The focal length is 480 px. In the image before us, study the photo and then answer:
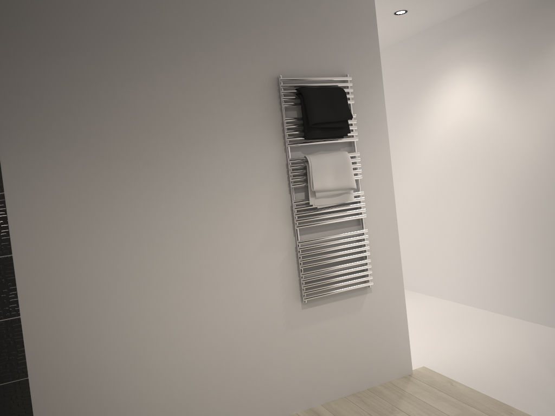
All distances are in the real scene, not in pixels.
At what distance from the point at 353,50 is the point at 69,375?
2.33 metres

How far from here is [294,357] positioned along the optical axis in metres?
2.72

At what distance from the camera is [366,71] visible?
2.95m

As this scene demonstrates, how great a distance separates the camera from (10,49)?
2156 millimetres

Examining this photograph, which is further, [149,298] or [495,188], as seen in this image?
[495,188]

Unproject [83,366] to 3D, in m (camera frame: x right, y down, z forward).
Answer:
(-0.91, 0.82, 2.26)

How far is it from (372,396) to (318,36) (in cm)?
213

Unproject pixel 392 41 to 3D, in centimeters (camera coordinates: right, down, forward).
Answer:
(113, -148, 472)

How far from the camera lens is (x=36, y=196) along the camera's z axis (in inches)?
86.3

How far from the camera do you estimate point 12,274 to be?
214cm

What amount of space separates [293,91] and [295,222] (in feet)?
2.41

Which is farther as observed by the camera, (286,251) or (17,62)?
(286,251)

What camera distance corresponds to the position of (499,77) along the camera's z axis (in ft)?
12.3

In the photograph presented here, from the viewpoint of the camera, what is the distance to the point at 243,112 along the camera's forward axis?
2612 mm

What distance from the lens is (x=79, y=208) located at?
2.27 meters

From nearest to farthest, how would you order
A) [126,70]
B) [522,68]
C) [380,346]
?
[126,70], [380,346], [522,68]

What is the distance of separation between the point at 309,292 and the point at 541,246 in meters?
2.00

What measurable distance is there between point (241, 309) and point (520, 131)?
2.53 metres

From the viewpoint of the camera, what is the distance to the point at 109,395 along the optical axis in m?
2.31

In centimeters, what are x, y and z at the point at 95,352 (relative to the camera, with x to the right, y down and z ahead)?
(-87, 76, 229)

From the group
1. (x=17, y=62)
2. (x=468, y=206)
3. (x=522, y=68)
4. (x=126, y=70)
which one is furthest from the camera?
(x=468, y=206)

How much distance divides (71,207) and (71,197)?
0.05 m
